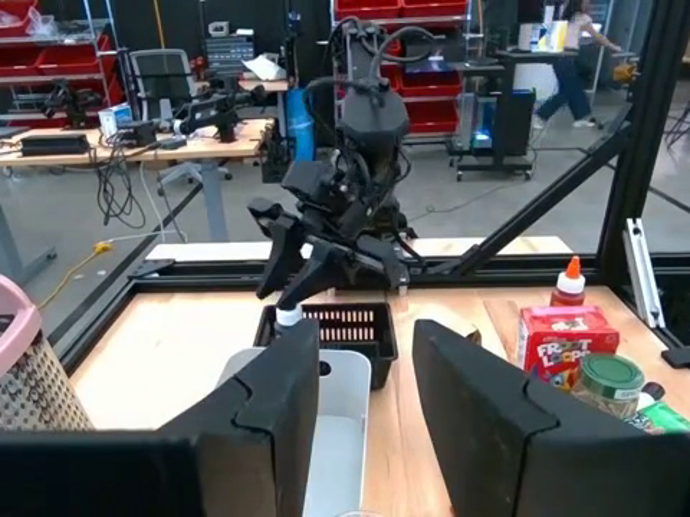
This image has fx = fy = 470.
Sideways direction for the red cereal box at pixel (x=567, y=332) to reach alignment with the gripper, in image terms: left.
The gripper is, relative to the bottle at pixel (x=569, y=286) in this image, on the left.
